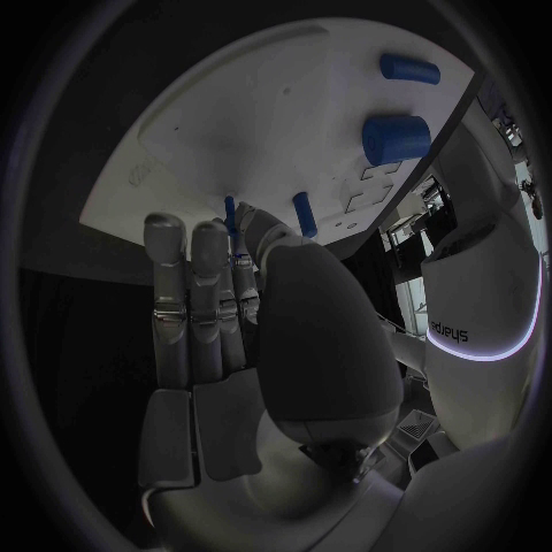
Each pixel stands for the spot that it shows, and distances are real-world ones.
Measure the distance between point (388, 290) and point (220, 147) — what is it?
1.844m

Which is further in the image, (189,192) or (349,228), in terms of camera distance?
(349,228)

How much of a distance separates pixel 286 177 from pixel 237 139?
5.4cm

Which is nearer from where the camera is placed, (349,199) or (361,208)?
(349,199)

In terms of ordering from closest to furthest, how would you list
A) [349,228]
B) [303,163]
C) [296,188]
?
[303,163] → [296,188] → [349,228]

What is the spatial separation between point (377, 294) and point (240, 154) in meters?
1.791

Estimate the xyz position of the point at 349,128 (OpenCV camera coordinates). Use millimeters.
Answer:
(62, -95, 94)

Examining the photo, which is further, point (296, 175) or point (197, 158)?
point (296, 175)

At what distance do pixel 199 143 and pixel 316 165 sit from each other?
3.62 inches

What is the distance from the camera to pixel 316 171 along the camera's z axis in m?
0.122

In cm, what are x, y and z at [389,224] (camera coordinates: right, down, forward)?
(124.3, -43.0, 133.0)

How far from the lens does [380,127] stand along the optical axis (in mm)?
77

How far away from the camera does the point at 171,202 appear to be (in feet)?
0.372

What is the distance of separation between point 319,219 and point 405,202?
1571mm

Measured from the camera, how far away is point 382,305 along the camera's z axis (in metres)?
1.387

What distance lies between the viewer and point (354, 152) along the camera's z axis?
12.0 cm

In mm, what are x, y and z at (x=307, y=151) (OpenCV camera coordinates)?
(26, -73, 98)

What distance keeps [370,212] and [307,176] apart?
215 mm

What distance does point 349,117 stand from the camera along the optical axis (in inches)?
3.33

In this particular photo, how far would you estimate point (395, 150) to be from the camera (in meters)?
0.081

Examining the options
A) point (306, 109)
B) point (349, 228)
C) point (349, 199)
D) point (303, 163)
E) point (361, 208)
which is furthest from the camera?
point (349, 228)

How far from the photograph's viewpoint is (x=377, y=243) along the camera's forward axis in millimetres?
1448

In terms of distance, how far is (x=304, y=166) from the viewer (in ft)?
0.365
